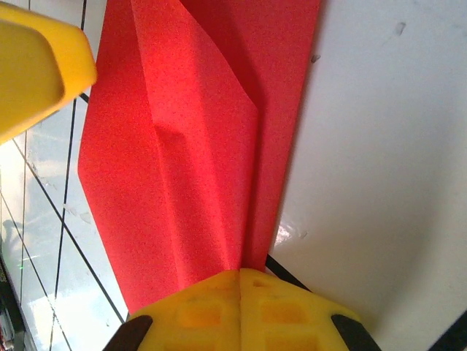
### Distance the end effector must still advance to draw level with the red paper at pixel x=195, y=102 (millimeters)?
24 millimetres

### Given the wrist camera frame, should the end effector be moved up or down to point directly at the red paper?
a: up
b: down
a: up

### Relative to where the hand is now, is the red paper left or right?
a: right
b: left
b: left

